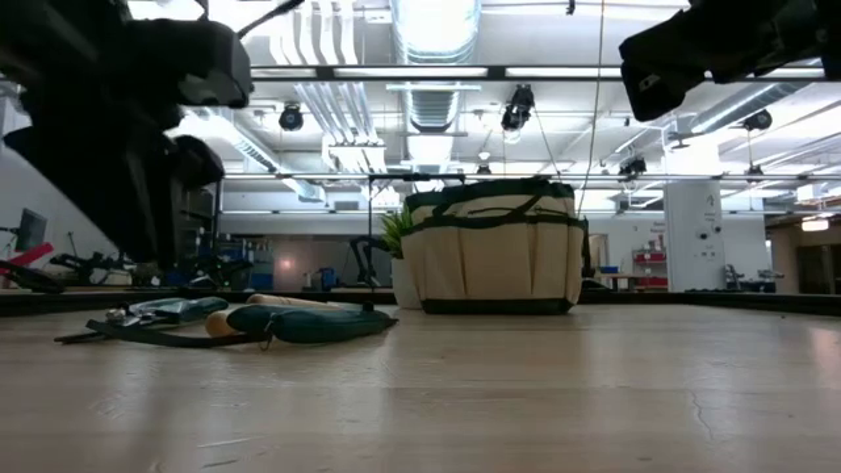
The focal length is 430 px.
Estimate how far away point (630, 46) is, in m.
0.297
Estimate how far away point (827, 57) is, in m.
0.357
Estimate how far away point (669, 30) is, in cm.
29.6
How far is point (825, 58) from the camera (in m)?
0.358
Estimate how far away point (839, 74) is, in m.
0.352
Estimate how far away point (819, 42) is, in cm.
30.6
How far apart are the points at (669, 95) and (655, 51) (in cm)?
10.5
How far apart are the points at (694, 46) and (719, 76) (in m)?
0.067
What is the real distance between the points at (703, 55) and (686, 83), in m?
0.036
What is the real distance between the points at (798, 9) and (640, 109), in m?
0.124
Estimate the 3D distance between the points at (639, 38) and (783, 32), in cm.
10.4
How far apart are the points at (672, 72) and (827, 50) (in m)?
0.133
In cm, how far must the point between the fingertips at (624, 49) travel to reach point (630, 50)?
0.6
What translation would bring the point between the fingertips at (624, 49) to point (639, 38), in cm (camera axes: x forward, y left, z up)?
-0.5, -0.8, 0.5
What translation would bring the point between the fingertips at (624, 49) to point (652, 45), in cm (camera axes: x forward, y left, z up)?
-0.6, -1.6, 0.0
